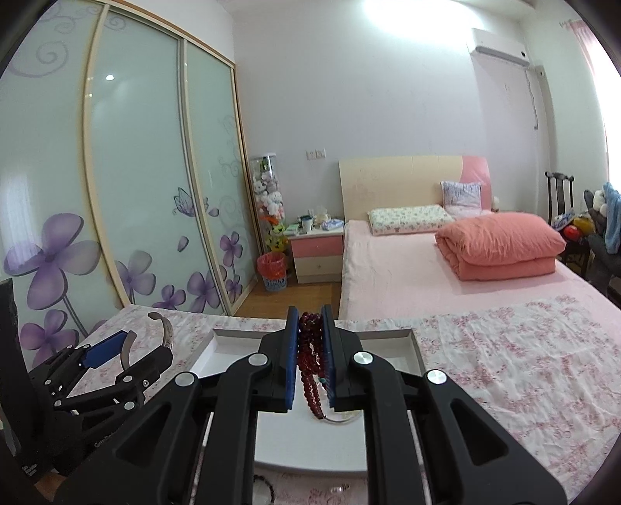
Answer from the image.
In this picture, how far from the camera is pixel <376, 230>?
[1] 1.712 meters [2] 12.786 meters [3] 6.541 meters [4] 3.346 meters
[1] 1.712 meters
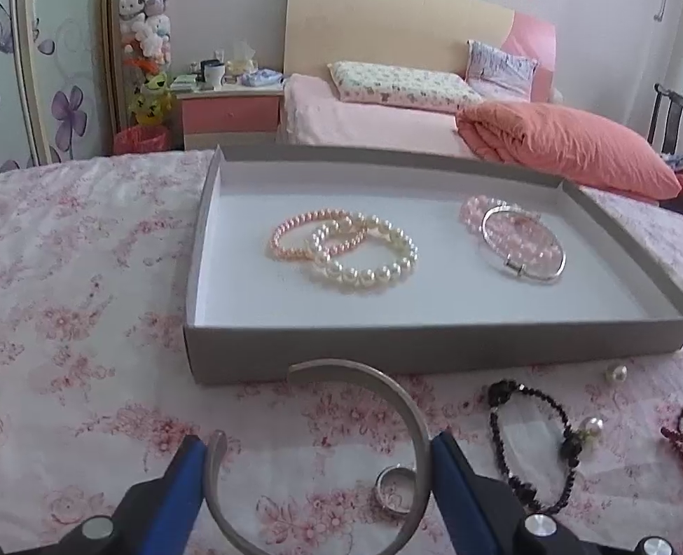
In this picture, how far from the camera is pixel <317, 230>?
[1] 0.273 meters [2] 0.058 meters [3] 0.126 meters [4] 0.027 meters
[1] 0.273 meters
